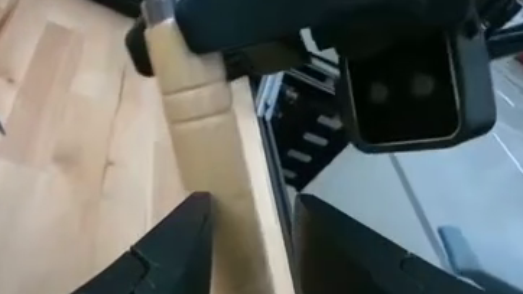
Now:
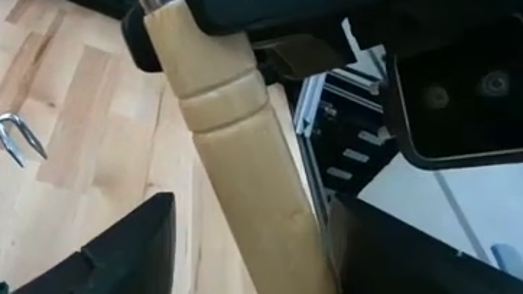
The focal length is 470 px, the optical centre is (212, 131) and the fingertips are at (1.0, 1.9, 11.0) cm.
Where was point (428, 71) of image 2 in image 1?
[372, 72]
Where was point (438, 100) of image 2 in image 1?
[379, 95]
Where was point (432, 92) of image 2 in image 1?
[375, 89]
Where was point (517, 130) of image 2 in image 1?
[440, 122]
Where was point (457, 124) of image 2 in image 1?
[394, 116]
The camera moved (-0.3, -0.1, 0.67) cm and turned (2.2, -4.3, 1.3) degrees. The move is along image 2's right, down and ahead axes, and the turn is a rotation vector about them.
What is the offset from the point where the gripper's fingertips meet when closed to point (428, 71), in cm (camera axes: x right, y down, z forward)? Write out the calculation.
In image 1: (372, 72)
Lens distortion: small
With the camera's turn undone = (372, 72) rotated by (-2.2, 4.3, -1.3) degrees = (410, 85)
Disparity in x = 410 - 428 = -18 px
Pixels from centre = 410 - 212 = 198 px
Depth = (focal length * move right - pixels from centre * move ahead) / disparity = (470 * (-0.3) - 198 * 0.67) / (-18) = (-141 - 132.66) / (-18) = -273.66 / (-18) = 15.2 cm
Right of the camera = (x - centre x) * depth / focal length = (428 - 212) * 15.2 / 470 = 7.0 cm
Down from the camera = (y - centre y) * depth / focal length = (71 - 131) * 15.2 / 470 = -1.9 cm
From the fingertips = (right, down, depth) - fingertips = (7.0, -1.9, 15.2) - (1.0, 1.9, 11.0) = (6.0, -3.8, 4.2) cm
Would closing now pinch that exact spot? no
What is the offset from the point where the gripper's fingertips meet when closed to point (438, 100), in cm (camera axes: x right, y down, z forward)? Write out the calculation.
In image 1: (379, 95)
Lens distortion: small
With the camera's turn undone = (379, 95) rotated by (-2.2, 4.3, -1.3) degrees = (419, 108)
Disparity in x = 419 - 438 = -19 px
Pixels from centre = 419 - 212 = 207 px
Depth = (focal length * move right - pixels from centre * move ahead) / disparity = (470 * (-0.3) - 207 * 0.67) / (-19) = (-141 - 138.69) / (-19) = -279.69 / (-19) = 14.7 cm
Right of the camera = (x - centre x) * depth / focal length = (438 - 212) * 14.7 / 470 = 7.1 cm
Down from the camera = (y - centre y) * depth / focal length = (100 - 131) * 14.7 / 470 = -1.0 cm
From the fingertips = (right, down, depth) - fingertips = (7.1, -1.0, 14.7) - (1.0, 1.9, 11.0) = (6.1, -2.9, 3.7) cm
Would closing now pinch that exact spot? no
